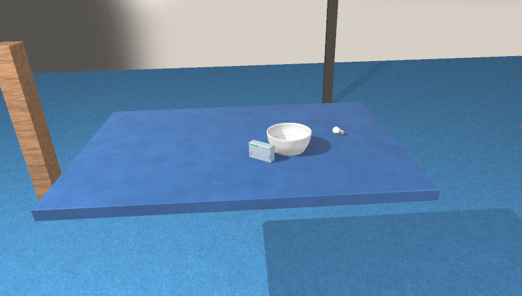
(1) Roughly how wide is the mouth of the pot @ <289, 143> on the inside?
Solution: 11.2 centimetres
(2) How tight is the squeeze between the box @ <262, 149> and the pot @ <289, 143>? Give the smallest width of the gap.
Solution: 1.6 centimetres
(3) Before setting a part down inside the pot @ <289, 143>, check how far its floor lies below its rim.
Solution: 4.7 centimetres
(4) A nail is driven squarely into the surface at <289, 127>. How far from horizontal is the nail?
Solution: 11 deg
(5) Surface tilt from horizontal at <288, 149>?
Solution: 70 deg
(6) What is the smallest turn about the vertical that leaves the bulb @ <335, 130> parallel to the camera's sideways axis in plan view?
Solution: 48 deg
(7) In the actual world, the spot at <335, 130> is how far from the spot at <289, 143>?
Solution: 20.4 centimetres
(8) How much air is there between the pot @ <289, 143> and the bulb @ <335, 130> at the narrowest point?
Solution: 10.6 centimetres
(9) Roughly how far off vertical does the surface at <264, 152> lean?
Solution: 0 deg
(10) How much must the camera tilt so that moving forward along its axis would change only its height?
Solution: 64 deg
